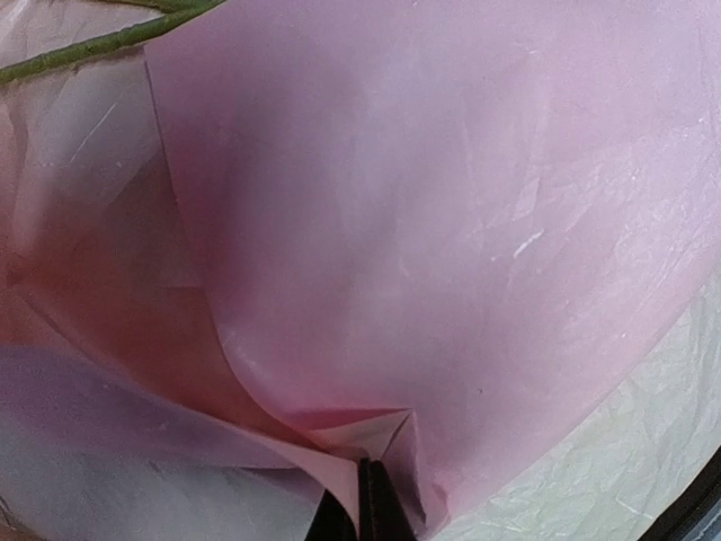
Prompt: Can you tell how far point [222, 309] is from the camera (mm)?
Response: The depth is 88 mm.

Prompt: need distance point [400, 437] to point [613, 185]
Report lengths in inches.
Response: I'd say 3.2 in.

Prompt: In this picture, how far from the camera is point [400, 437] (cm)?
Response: Somewhere near 9.0 cm.

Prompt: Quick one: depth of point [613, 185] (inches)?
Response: Point [613, 185] sits about 2.9 in away.

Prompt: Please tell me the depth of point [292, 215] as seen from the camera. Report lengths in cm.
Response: About 8.1 cm from the camera.

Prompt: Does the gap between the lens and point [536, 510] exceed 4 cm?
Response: yes

